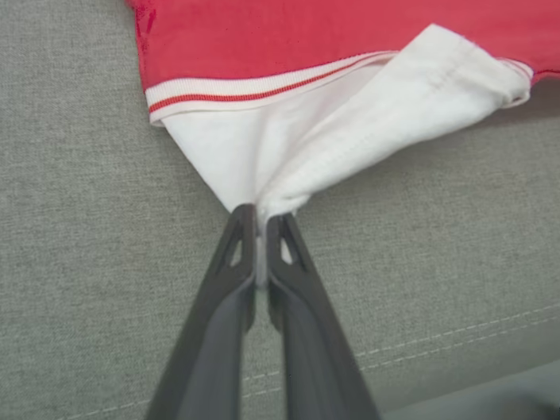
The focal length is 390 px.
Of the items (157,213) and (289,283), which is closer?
(289,283)

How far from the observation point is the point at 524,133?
0.22m

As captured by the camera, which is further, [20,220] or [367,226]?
[367,226]

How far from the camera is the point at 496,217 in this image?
20.1 centimetres

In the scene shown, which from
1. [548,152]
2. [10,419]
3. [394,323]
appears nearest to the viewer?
[10,419]

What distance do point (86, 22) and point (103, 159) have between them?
0.08m

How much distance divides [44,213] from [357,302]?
13.7cm

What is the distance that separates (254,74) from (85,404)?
0.16m

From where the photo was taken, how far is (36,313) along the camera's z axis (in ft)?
0.47

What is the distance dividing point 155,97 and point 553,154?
0.21 meters

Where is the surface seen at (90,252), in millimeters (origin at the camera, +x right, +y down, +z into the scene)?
(-77, 17, 152)

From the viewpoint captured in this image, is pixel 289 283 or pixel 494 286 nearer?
pixel 289 283

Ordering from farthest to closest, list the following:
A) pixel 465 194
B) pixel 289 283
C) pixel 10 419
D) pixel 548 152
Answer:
1. pixel 548 152
2. pixel 465 194
3. pixel 10 419
4. pixel 289 283

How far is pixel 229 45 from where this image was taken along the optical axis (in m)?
0.18

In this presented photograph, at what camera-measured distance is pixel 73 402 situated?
139mm

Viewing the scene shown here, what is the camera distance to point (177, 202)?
0.540 feet

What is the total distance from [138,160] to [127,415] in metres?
0.10

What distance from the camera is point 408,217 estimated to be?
189mm

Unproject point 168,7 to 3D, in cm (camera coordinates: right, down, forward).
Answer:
(-5.5, -10.1, 18.2)

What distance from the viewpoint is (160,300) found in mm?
154

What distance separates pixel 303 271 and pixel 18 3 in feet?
0.65

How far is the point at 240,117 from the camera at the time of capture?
0.17m

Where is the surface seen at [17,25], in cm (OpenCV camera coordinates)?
(-12.7, -9.0, 17.1)
